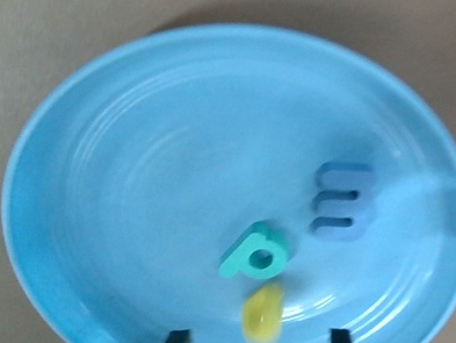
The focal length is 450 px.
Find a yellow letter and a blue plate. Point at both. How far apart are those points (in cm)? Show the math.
Yellow letter: at (262, 314), depth ≈ 21.9 cm
Blue plate: at (123, 152), depth ≈ 18.6 cm
Difference in the image plane ≈ 9.5 cm
Depth difference = 21.9 - 18.6 = 3.3 cm
Straight-line distance = √(difference in the image plane² + depth difference²) = √(9.5² + 3.3²) = 10.1 cm
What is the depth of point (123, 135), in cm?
18.1
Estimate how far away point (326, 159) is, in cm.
18.9
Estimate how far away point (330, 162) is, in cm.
18.9
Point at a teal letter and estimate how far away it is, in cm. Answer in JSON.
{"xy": [255, 252], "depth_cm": 21.0}
